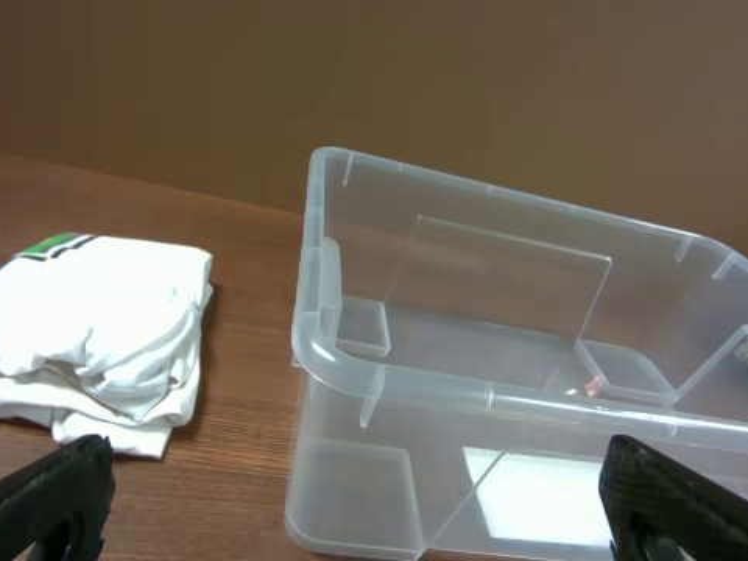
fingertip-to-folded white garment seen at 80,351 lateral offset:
Left 15 cm
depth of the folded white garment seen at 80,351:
27 cm
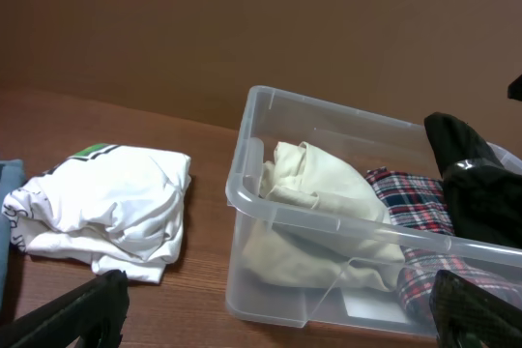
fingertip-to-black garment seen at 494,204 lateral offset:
Right 22 cm
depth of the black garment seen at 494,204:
33 cm
